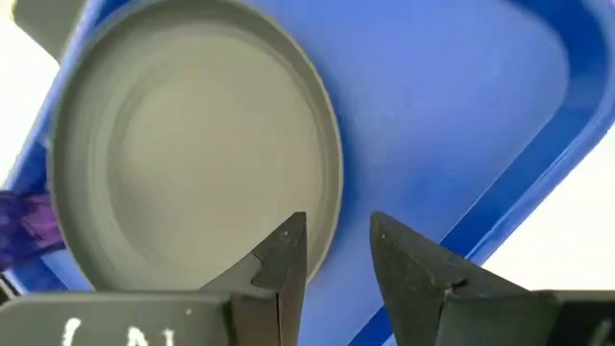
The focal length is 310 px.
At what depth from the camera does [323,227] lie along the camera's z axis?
0.699 feet

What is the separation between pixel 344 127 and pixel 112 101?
214 millimetres

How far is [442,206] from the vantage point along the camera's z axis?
208 millimetres

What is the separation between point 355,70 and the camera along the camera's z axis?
0.733ft

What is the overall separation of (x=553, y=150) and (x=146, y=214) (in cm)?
31.1

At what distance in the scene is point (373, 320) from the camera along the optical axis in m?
0.222

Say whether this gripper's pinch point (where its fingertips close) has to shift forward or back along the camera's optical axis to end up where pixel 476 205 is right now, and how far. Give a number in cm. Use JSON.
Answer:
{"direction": "forward", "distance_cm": 9.1}

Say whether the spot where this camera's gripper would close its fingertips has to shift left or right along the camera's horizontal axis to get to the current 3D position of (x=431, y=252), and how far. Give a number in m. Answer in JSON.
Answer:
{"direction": "right", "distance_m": 0.019}

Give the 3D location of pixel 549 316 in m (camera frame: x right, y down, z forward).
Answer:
(0.028, 0.017, 0.036)

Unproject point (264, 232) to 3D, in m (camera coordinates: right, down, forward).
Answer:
(-0.036, 0.044, 0.247)

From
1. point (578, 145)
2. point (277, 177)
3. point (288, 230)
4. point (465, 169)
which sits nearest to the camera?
point (288, 230)

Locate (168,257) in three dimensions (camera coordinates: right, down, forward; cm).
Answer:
(-12.6, 7.2, 27.6)

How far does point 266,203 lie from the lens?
0.806 ft

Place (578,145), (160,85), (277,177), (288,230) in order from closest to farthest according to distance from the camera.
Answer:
(288,230) → (578,145) → (277,177) → (160,85)

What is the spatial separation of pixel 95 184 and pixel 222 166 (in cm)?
14.2

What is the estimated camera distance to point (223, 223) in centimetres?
25.8

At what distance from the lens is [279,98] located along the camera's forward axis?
0.780 feet

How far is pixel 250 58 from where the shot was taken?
0.237 m

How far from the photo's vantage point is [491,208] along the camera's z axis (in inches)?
7.47

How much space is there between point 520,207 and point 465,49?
0.105 metres

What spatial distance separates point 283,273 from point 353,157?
17.0 cm

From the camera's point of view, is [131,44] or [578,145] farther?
[131,44]

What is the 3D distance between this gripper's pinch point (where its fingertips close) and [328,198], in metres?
0.105

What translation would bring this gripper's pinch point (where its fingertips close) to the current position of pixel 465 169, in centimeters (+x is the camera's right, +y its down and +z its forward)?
(9.2, -2.4, 9.4)

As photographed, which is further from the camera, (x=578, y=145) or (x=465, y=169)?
(x=465, y=169)

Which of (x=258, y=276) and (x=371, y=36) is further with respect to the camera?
(x=371, y=36)
